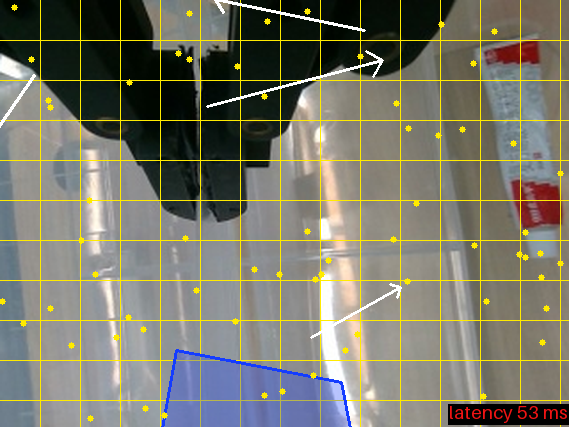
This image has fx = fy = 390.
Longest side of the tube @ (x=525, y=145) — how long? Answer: 128 mm or so.
